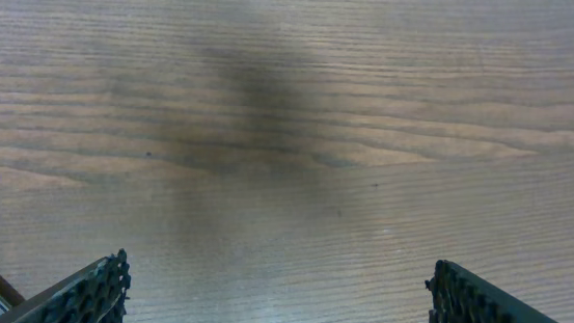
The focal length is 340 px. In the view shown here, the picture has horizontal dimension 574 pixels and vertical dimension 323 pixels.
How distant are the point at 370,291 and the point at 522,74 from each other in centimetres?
26.4

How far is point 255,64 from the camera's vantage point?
0.279 metres

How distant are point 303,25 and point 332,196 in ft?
0.509

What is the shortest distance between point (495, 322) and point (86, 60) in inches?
11.45

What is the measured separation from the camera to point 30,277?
0.680 feet

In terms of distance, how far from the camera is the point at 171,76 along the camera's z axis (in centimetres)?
26.3

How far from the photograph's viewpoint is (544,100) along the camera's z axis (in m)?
0.325

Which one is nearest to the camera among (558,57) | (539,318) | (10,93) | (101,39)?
(539,318)

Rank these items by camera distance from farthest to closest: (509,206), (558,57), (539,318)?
(558,57), (509,206), (539,318)

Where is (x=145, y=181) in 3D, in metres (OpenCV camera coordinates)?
(-0.099, 0.014, 0.237)

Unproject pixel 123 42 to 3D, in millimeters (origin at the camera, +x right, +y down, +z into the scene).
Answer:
(-129, -94, 264)

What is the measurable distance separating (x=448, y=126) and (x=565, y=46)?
18.6 centimetres

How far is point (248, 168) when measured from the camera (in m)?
0.253

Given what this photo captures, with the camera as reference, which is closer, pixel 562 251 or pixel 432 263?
pixel 432 263

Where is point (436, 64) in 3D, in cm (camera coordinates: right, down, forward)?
(13.9, -9.0, 31.4)

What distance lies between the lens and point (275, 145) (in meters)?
0.262

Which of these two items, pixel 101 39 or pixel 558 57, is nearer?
pixel 101 39

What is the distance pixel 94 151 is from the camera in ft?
0.775

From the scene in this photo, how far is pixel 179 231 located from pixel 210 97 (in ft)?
0.342

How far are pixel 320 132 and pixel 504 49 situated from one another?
8.73 inches

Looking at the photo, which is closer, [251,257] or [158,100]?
[251,257]

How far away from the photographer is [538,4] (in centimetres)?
36.5

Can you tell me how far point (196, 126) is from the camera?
0.255 metres
